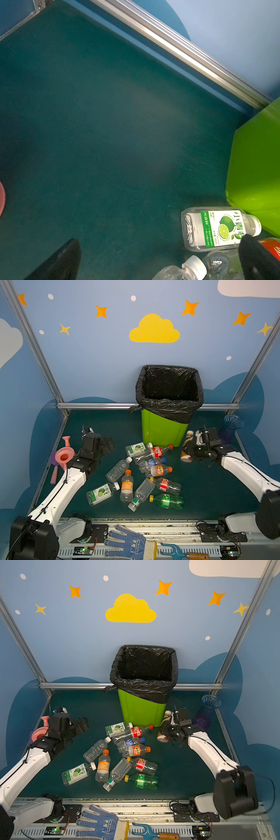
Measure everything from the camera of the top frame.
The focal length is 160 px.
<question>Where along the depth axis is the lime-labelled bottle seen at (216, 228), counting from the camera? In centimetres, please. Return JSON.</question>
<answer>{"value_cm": 24}</answer>
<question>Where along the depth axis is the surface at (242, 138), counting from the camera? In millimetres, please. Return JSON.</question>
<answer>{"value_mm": 360}</answer>
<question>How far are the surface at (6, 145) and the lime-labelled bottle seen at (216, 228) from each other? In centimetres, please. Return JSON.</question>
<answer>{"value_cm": 35}</answer>
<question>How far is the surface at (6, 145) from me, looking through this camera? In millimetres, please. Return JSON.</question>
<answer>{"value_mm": 255}</answer>
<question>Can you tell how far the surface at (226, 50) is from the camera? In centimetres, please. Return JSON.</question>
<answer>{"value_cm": 37}</answer>
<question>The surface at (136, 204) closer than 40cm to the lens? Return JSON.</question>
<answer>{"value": true}</answer>
